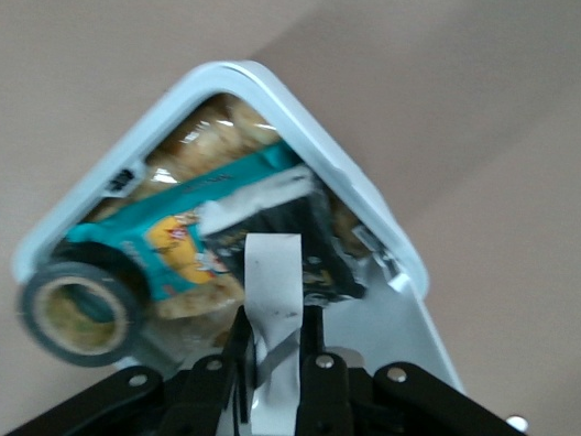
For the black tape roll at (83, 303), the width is 2 in.
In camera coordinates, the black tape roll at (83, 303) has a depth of 8 in.
